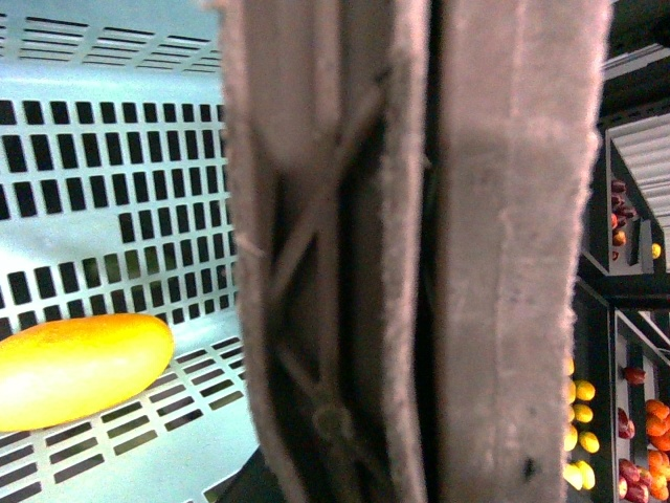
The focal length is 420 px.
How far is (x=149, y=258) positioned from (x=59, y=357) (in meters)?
0.086

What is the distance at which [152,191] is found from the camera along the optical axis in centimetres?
28.6

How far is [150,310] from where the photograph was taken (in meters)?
0.299

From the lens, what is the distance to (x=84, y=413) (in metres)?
0.238

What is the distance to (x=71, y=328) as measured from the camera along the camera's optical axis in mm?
243

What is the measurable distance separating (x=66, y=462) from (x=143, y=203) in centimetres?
16.0

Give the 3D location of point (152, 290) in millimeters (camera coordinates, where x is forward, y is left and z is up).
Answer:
(297, 130, -24)

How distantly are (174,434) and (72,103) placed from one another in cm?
20.4

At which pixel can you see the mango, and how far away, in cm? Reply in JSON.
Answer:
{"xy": [79, 369], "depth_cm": 23.1}

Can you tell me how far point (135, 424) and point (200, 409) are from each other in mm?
38

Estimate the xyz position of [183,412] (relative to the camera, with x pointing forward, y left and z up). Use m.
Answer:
(0.263, 0.095, -0.098)

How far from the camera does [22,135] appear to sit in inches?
9.08

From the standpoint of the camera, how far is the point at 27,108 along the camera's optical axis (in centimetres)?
22.9

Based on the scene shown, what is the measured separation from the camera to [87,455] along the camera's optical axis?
0.752ft

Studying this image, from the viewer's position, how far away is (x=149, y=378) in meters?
0.259
